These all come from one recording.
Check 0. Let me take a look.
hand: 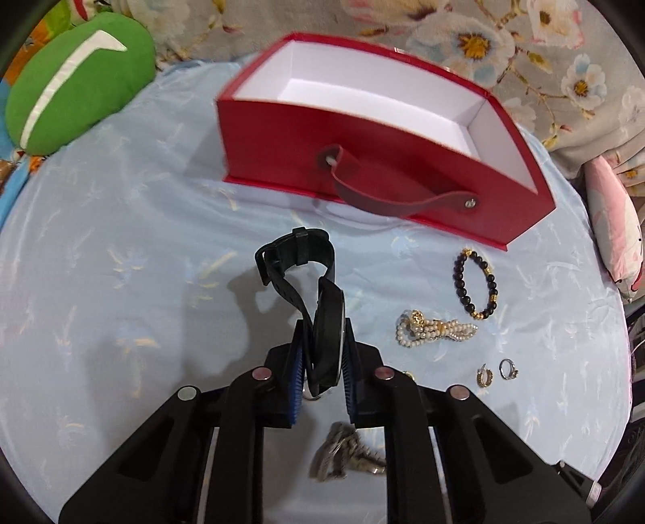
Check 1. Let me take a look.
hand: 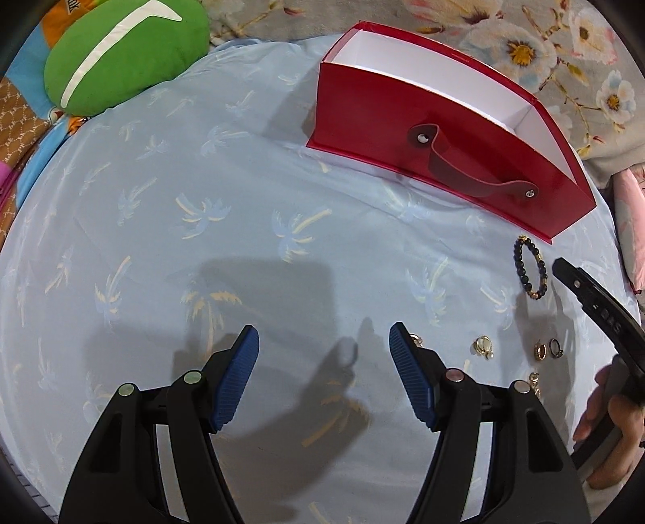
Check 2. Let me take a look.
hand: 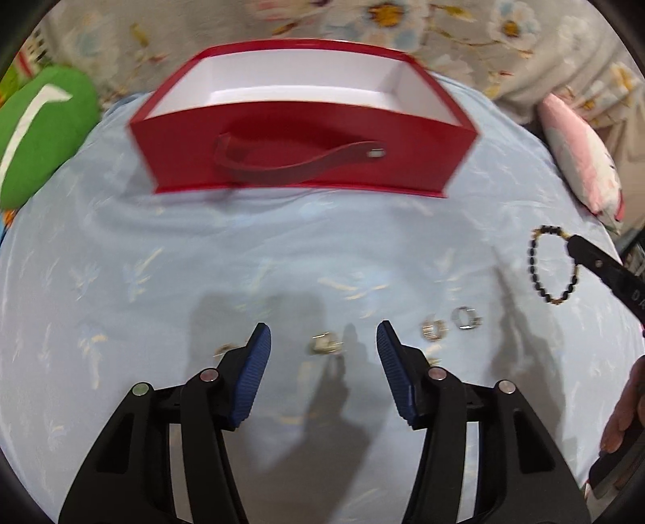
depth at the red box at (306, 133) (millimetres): 181
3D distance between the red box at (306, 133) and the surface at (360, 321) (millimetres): 151
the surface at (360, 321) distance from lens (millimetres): 170
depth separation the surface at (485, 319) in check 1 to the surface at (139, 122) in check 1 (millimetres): 64
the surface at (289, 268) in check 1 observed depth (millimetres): 164
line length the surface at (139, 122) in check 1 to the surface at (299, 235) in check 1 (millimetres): 292
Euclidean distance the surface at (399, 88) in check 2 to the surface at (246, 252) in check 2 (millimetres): 365
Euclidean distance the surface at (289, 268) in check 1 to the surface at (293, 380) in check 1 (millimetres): 73
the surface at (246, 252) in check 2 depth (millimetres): 190
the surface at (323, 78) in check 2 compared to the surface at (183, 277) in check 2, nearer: surface at (183, 277) in check 2
